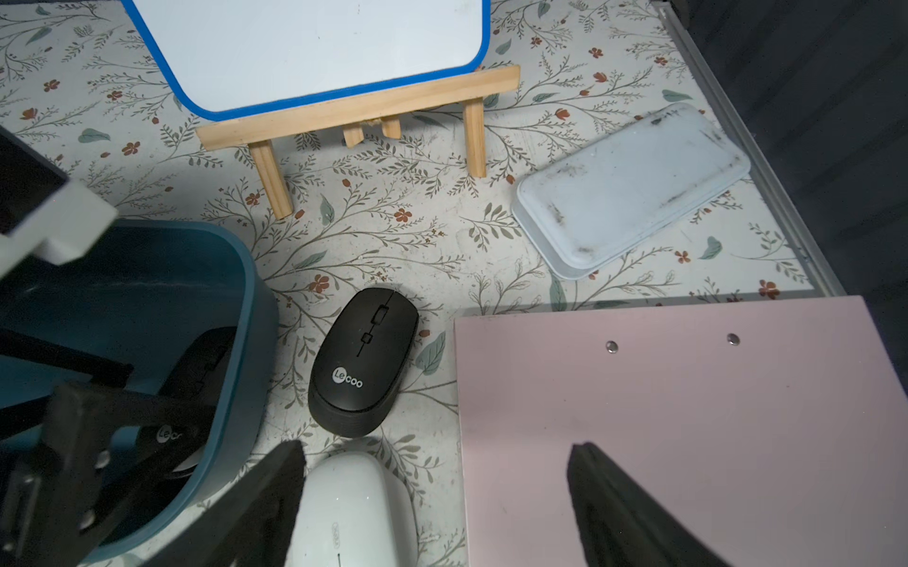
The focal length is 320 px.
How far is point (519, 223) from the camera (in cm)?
28.0
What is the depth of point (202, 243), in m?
0.216
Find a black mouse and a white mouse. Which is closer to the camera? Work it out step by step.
Black mouse: at (361, 359), depth ~ 21.0 cm
White mouse: at (354, 528), depth ~ 17.4 cm
Depths: 17.4 < 21.0
Answer: white mouse
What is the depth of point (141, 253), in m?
0.229
